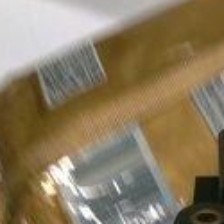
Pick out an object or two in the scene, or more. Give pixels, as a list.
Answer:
- packet (196,88)

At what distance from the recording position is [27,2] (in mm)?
220

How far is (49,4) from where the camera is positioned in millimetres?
213

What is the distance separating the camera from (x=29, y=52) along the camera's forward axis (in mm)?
199

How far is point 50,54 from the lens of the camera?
193 millimetres

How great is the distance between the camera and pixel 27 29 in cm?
20.8

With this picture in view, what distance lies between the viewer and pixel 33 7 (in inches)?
8.51
